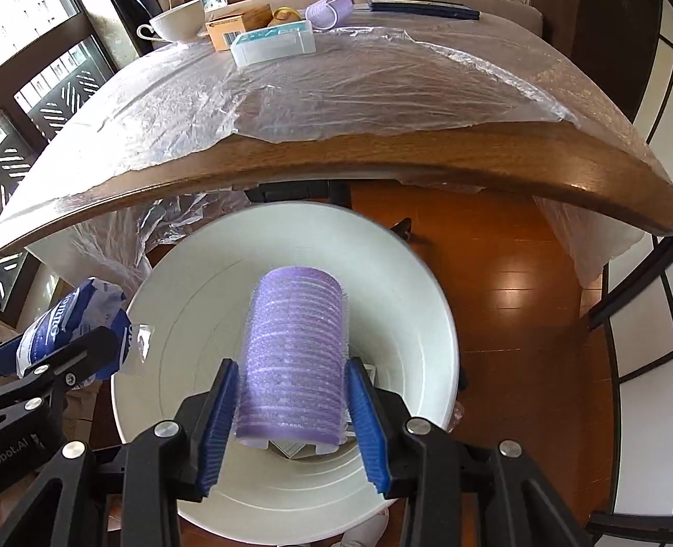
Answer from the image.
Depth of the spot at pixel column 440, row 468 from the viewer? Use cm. about 6.1 cm
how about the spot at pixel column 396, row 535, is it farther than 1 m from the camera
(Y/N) N
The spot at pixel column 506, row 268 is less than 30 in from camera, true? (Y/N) N
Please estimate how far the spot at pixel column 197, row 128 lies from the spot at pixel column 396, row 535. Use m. about 0.994 m
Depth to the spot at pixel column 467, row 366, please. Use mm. about 885 mm
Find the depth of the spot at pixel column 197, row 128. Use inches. about 7.9 in
